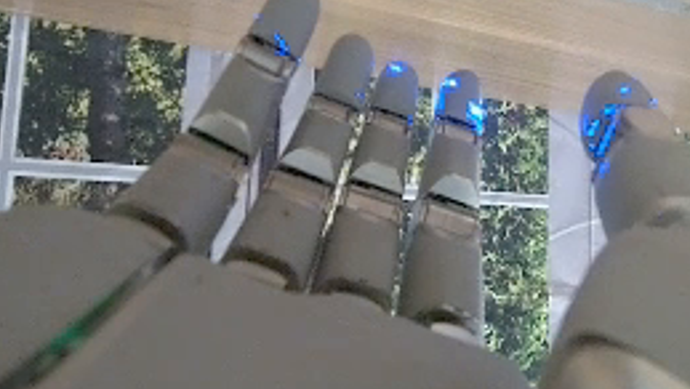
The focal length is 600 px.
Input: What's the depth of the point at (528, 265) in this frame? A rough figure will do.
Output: Depth: 54 cm.
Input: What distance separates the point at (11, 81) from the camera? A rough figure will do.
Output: Roughly 48 cm from the viewpoint.
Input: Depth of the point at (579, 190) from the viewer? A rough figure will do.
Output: I'd say 55 cm.
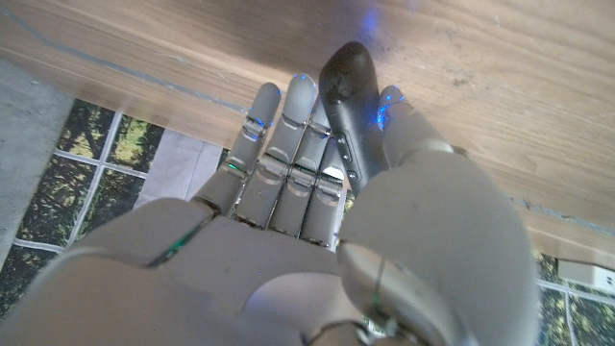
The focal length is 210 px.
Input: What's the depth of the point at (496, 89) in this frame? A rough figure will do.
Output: Depth: 14 cm.
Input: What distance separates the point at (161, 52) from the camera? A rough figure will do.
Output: Roughly 22 cm from the viewpoint.
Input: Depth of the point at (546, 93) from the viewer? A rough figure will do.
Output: I'd say 13 cm.
